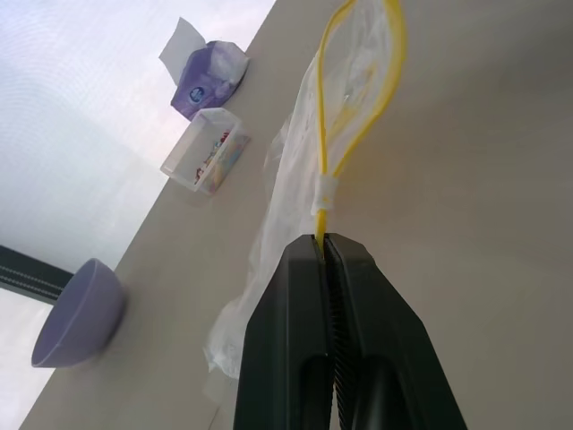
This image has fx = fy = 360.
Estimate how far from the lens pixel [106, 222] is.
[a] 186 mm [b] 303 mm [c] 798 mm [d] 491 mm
[c]
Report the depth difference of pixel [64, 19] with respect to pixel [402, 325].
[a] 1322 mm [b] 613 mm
[b]
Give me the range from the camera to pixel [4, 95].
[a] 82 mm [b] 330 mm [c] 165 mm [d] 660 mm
[d]
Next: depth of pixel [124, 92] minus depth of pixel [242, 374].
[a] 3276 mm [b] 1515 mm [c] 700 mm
[c]
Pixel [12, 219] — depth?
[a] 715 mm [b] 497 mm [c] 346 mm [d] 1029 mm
[a]
